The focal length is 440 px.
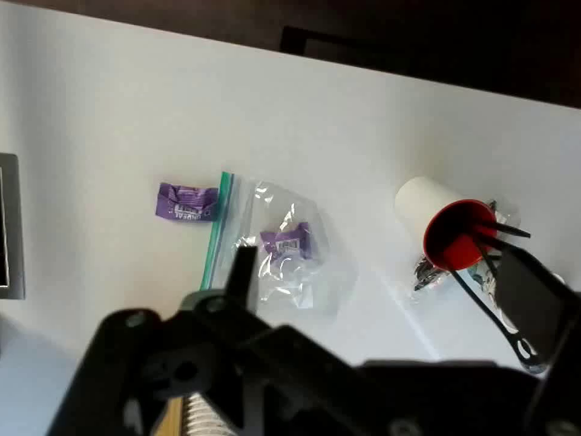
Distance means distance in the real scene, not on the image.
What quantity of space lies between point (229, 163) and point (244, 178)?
0.026 metres

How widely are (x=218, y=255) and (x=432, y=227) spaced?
268mm

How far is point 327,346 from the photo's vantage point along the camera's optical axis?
0.666 m

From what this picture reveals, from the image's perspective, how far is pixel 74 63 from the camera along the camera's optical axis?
46.0 centimetres

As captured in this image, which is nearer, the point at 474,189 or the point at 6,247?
the point at 6,247

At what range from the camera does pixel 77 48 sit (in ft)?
1.496

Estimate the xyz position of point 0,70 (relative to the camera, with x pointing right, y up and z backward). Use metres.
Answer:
(-0.294, 0.150, -0.453)

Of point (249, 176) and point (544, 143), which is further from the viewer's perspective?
point (544, 143)

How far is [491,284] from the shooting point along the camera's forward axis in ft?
2.011

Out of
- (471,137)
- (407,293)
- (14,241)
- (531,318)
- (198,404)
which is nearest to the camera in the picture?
(531,318)

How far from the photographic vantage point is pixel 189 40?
470 millimetres

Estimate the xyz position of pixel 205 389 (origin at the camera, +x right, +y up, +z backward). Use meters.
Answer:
(-0.022, -0.045, -0.116)

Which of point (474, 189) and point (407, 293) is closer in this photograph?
point (474, 189)

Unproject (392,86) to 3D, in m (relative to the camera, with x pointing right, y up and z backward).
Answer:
(0.120, 0.155, -0.522)

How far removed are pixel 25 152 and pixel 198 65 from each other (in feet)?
0.696

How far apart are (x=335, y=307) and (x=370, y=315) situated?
57 mm

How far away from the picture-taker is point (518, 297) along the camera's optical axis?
0.470ft

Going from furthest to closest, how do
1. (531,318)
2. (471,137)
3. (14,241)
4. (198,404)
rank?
(471,137), (14,241), (198,404), (531,318)

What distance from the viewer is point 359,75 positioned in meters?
0.512

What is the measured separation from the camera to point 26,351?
58.3 centimetres

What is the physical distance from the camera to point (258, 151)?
528 mm

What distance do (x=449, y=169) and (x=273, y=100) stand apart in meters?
0.249

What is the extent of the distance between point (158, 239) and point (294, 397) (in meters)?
0.496
